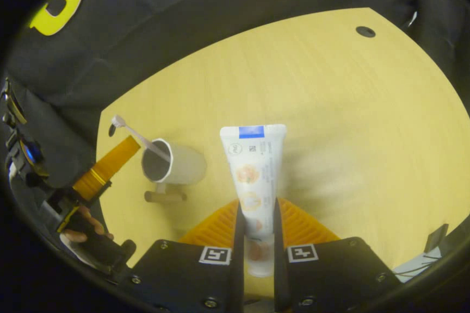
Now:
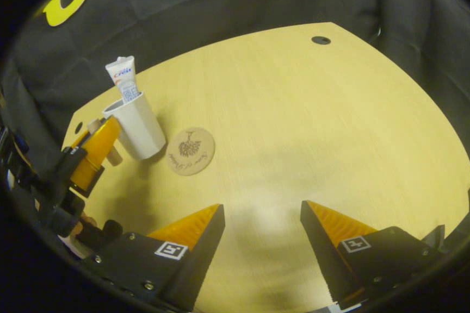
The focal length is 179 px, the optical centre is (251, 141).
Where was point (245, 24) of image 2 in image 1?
[281, 10]
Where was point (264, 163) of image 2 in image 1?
[329, 176]
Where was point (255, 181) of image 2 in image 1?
[323, 192]
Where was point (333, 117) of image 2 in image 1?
[386, 130]
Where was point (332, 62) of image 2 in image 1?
[381, 64]
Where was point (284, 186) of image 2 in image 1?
[345, 195]
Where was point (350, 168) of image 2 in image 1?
[395, 179]
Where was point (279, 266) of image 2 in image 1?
hidden
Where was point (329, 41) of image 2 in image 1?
[373, 35]
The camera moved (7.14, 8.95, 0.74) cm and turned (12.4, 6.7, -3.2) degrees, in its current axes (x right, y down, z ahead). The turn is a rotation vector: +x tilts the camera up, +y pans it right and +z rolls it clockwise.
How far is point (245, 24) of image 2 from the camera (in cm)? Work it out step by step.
In image 1: (281, 10)
Lens distortion: too large to triangulate
Depth by eye ≈ 43.3 cm
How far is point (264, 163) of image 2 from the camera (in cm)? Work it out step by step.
In image 1: (329, 176)
Lens distortion: too large to triangulate
Depth by eye ≈ 24.5 cm
